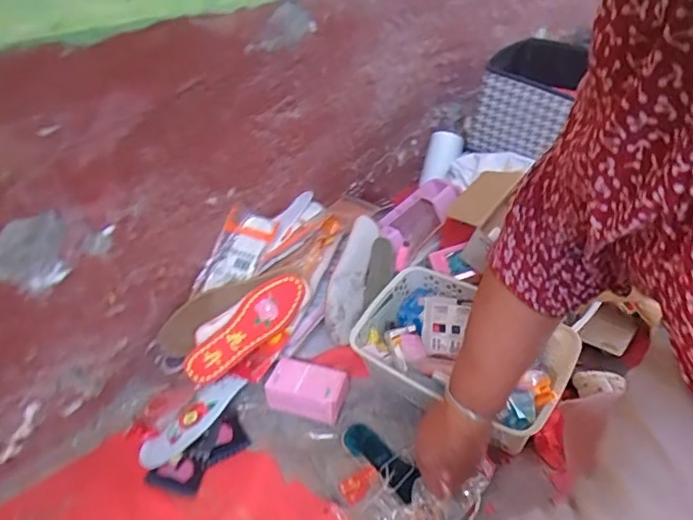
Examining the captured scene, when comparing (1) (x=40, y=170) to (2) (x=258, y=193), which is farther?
(2) (x=258, y=193)

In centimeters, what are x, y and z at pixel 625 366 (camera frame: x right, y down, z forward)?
(45.6, 17.3, 82.2)

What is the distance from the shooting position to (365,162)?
42.64 inches

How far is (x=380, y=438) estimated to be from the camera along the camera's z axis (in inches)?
29.26

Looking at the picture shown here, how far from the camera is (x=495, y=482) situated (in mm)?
694

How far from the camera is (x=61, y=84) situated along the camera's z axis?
58.8 centimetres

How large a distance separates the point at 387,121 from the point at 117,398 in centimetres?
72.9

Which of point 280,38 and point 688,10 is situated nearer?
point 688,10

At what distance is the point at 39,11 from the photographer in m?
0.570

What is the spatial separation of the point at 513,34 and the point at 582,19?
483 millimetres

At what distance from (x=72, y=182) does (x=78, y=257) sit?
0.103 m

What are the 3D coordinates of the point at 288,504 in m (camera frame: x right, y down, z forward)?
(-0.074, 0.311, 0.659)

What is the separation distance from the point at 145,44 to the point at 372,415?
1.948ft

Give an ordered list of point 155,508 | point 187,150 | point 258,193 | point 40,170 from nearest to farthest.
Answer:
point 40,170 < point 155,508 < point 187,150 < point 258,193

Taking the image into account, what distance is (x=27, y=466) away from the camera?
2.359ft

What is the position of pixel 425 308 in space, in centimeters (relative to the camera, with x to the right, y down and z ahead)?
(12.5, 7.6, 80.2)

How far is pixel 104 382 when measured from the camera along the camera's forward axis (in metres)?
0.776

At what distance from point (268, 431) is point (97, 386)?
10.19 inches

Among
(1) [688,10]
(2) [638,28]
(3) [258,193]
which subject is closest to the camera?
(1) [688,10]

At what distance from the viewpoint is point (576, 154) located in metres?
0.270

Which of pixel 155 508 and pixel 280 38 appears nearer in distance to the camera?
pixel 155 508

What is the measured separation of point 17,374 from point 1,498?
182 millimetres

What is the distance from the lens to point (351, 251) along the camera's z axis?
3.025 ft
